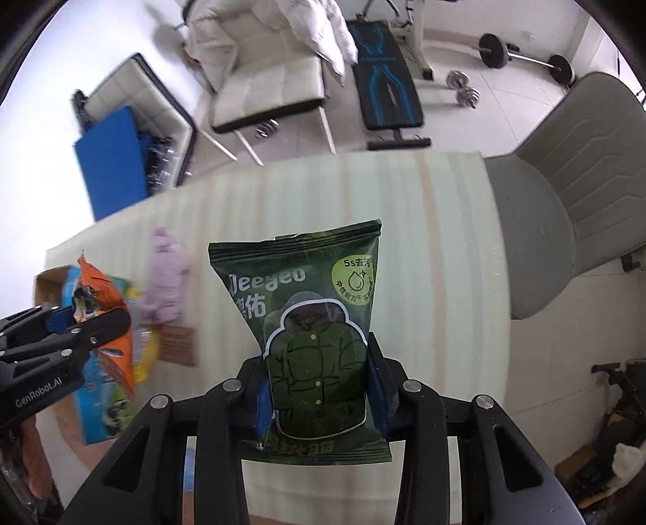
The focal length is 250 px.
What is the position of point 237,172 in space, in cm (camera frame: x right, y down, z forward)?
(-10.1, -12.1, 26.6)

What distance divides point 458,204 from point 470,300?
9.2 cm

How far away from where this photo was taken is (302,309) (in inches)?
3.68

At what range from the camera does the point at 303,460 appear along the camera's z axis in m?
0.086

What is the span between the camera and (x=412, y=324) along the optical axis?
0.202 meters

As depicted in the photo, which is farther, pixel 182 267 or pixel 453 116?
pixel 453 116

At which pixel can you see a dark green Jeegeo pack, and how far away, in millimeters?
(311, 323), 93 millimeters

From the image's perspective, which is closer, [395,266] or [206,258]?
[395,266]

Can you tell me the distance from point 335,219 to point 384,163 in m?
0.079

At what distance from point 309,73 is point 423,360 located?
88.3 centimetres

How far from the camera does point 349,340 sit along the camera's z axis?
95 millimetres

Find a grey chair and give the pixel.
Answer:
(565, 210)

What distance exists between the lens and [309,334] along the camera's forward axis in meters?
0.093

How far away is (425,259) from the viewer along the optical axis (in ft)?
0.680

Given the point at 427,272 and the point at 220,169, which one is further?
the point at 220,169

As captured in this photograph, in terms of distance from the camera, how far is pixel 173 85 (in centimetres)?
95.3

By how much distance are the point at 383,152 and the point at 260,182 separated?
0.451ft

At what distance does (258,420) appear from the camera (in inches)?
2.62

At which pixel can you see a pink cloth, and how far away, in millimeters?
(164, 279), 244 millimeters

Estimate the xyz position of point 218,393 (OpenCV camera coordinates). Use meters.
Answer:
(-0.035, 0.040, 0.071)
